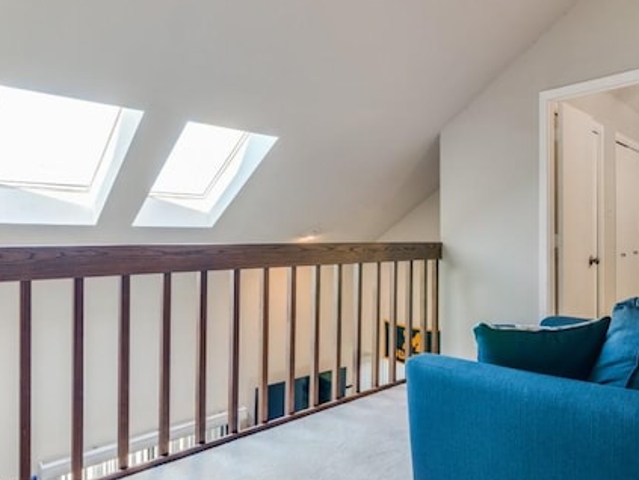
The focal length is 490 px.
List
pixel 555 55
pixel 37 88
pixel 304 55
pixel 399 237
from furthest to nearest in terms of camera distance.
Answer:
pixel 399 237
pixel 555 55
pixel 304 55
pixel 37 88

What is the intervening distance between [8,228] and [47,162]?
1.53 ft

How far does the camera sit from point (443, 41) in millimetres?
3035

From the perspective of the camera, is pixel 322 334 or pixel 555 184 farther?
pixel 322 334

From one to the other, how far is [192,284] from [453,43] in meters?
2.69

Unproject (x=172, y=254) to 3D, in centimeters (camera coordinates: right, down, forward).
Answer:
(-62, 6, 203)

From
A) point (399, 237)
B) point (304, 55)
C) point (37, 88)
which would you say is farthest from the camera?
point (399, 237)

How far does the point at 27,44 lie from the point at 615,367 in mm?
2374

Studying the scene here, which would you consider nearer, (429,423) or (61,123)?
(429,423)

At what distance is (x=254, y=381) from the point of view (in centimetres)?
491

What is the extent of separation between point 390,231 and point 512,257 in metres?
2.06

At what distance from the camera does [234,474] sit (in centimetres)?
197

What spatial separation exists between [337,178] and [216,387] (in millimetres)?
2236

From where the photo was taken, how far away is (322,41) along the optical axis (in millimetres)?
2652

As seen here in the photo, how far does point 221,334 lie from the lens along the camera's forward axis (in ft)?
14.7

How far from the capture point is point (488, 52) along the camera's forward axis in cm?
330

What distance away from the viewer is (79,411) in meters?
1.81

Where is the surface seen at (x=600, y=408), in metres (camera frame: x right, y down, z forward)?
(0.66, 0.40, 1.25)

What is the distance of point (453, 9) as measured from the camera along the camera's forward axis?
283 cm

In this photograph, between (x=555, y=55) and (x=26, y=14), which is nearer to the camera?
(x=26, y=14)

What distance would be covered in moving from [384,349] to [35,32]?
5070mm

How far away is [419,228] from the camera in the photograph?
520cm

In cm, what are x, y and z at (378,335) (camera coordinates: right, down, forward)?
(36, 60, 314)
